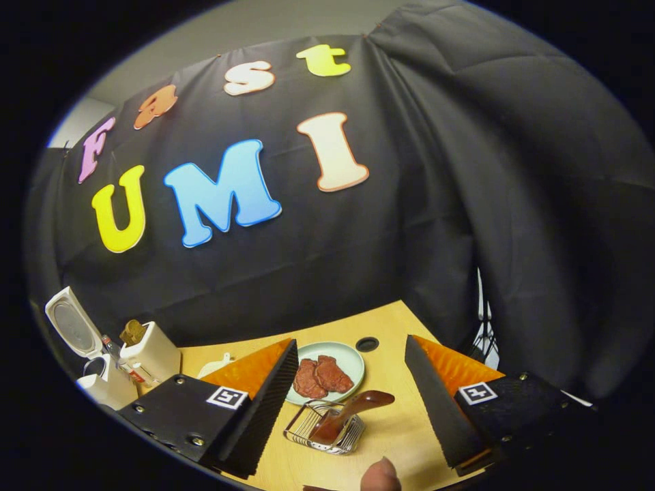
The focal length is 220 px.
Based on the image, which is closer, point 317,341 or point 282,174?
point 317,341

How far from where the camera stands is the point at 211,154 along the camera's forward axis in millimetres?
579

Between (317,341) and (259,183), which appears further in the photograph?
(259,183)

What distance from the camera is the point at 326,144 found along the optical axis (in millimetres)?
623

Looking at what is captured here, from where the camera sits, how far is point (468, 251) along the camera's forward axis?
0.609m

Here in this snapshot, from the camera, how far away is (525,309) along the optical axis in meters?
0.410

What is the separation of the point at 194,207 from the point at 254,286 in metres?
0.340

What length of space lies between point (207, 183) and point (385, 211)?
1.869ft

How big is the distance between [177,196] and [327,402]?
738 mm

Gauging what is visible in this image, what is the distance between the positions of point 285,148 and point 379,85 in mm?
458

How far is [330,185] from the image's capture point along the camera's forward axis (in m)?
0.639

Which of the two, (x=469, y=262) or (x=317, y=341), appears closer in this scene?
(x=317, y=341)

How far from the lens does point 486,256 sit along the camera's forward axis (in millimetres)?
522

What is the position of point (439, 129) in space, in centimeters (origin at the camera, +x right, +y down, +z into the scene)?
(33.1, -40.9, 52.3)

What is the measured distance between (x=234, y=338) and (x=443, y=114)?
3.558 ft

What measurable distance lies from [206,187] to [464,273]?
89.2cm

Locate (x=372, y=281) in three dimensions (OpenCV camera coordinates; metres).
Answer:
(0.145, 0.131, 0.690)

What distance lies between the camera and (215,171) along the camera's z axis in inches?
23.21

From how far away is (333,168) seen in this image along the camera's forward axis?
635mm

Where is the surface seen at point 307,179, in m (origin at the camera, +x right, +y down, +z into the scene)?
(-0.063, -0.223, 0.633)

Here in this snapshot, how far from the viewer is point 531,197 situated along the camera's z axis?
1.184ft
